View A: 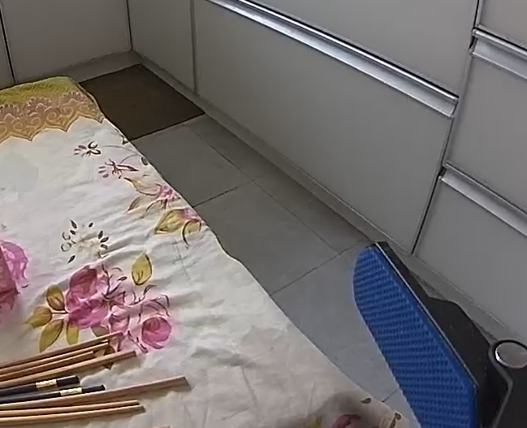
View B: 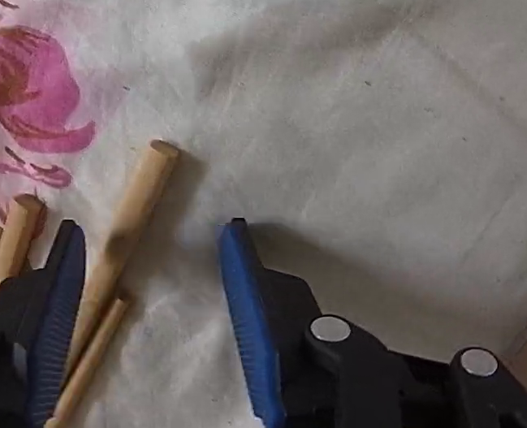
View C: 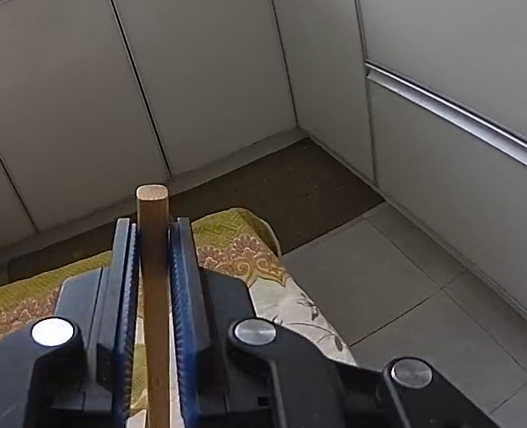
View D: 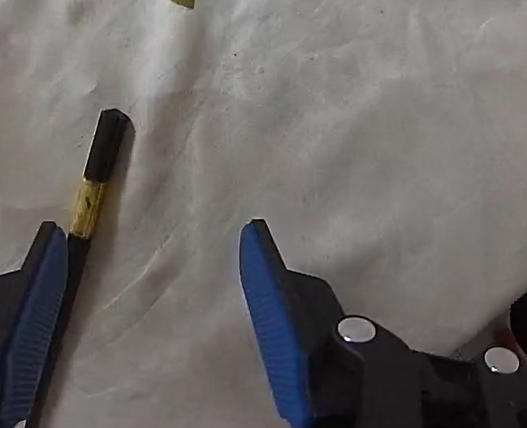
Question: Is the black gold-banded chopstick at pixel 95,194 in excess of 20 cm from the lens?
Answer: no

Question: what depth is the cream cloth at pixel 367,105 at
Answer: 13.3 cm

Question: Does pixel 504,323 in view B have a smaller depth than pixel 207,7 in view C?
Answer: yes

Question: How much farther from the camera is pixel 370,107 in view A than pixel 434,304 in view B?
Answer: 70.6 cm

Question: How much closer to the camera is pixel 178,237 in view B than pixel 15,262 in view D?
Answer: 2.8 cm

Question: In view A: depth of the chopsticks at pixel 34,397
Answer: 42.2 cm

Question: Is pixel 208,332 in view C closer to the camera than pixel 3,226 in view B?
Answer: yes

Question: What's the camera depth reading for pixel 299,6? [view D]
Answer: 12.6 cm

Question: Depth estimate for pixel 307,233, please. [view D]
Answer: 14.6 cm

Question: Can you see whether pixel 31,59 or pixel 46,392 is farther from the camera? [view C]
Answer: pixel 31,59

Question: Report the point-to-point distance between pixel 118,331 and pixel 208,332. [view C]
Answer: 1.5 cm

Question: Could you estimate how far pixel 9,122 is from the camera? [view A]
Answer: 76.3 cm

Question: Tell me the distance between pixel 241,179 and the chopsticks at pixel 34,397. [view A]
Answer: 83.5 cm

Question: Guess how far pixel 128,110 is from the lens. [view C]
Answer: 120.9 cm

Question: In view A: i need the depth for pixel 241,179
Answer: 119.8 cm

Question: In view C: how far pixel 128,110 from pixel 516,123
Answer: 91.1 cm

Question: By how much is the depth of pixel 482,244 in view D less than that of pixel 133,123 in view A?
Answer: 121.3 cm

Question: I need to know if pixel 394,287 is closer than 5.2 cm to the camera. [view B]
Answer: no

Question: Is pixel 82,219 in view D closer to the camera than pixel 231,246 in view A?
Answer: yes

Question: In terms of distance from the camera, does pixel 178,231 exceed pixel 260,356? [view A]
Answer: yes

